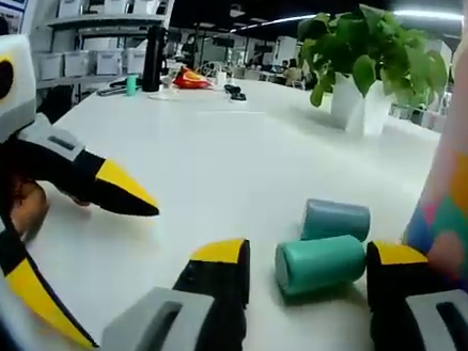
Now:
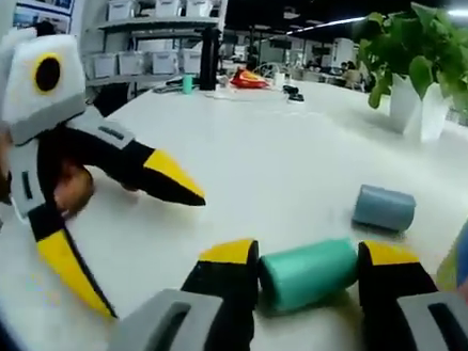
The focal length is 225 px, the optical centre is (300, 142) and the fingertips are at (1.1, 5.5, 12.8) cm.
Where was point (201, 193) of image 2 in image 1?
[153, 202]
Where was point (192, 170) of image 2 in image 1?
[142, 178]
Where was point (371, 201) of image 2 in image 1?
[321, 214]
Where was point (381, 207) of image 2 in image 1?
[333, 219]
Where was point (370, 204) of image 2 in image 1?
[320, 217]
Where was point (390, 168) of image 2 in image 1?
[334, 163]
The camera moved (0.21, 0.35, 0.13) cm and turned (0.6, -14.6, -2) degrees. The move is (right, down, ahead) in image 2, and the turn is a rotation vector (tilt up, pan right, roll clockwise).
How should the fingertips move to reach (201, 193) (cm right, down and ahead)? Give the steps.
In image 1: (153, 202)
Lens distortion: too large to triangulate
Depth ≈ 13.4 cm
Right of the camera ≈ -6.5 cm
Down from the camera ≈ 3.4 cm
Offset = (right, down, depth) − fingertips = (-6.5, 3.4, 13.4) − (1.1, 5.5, 12.8) = (-7.6, -2.1, 0.6) cm
If I closed now, would that point be between the fingertips? no
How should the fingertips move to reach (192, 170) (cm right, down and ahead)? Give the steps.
In image 1: (142, 178)
Lens distortion: too large to triangulate
Depth ≈ 20.8 cm
Right of the camera ≈ -10.9 cm
Down from the camera ≈ 2.8 cm
Offset = (right, down, depth) − fingertips = (-10.9, 2.8, 20.8) − (1.1, 5.5, 12.8) = (-12.0, -2.7, 8.0) cm
If I closed now, would that point be between the fingertips? no
